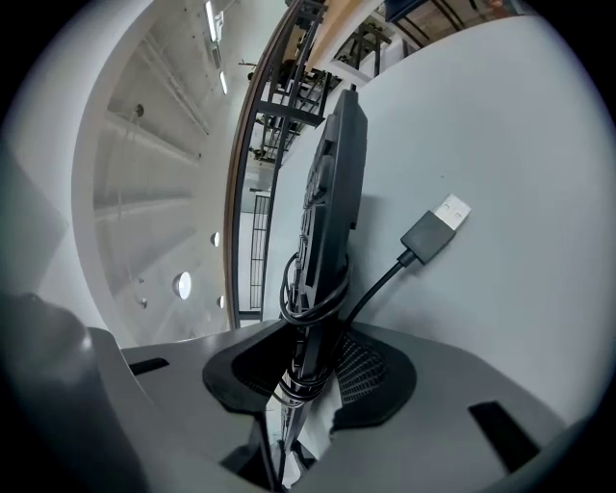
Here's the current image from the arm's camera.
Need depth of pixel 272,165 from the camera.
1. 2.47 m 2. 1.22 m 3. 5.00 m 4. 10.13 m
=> 3.
